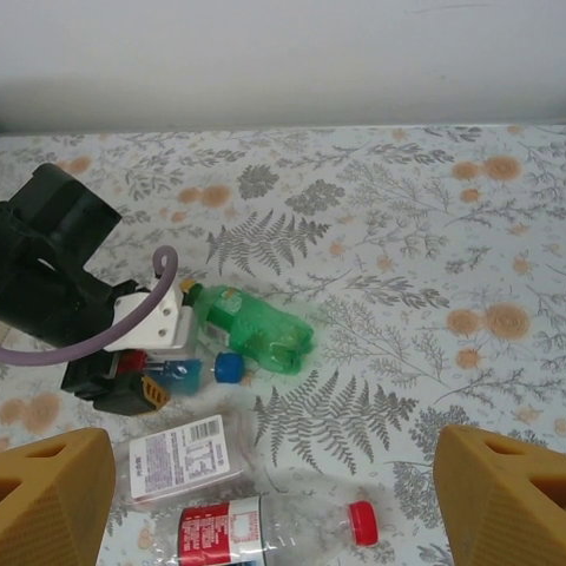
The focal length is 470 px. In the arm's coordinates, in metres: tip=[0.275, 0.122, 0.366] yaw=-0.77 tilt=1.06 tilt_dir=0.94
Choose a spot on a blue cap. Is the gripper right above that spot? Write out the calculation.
Blue cap: pixel (229, 369)
Spot straight below the gripper: (371, 548)
Offset right in the picture ≈ -0.120 m
Offset up in the picture ≈ 0.157 m
Picture right, in the arm's axes = (cos(yaw), sin(yaw)) = (cos(-0.77), sin(-0.77)) = (0.718, -0.696)
Picture up, in the arm's axes = (-sin(yaw), cos(yaw)) = (0.696, 0.718)
Move = offset right · picture right + offset up · picture up = -0.120 · (0.718, -0.696) + 0.157 · (0.696, 0.718) = (0.023, 0.196) m
Target = tip + move = (0.275, 0.122) + (0.023, 0.196) = (0.298, 0.318) m
Distance to move = √(0.023² + 0.196²) = 0.197 m
Lined up (within 0.02 m)? 0.197 ≥ 0.02, so no
